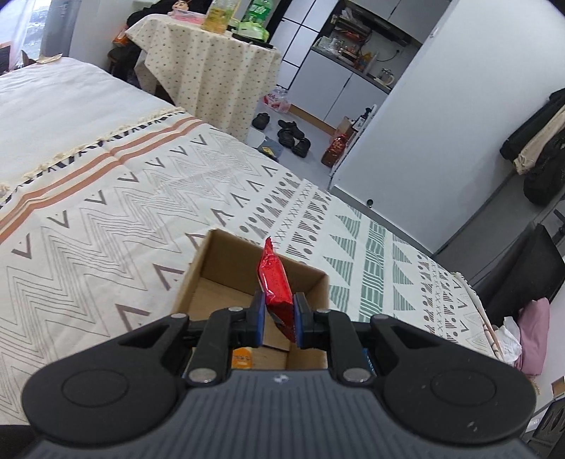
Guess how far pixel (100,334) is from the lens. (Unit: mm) about 228 mm
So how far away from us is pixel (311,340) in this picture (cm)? about 9.8 cm
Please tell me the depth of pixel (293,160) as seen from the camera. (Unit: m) about 1.768 m
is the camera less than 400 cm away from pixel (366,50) yep
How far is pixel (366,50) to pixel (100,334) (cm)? about 319.5 cm
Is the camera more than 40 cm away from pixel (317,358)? nope
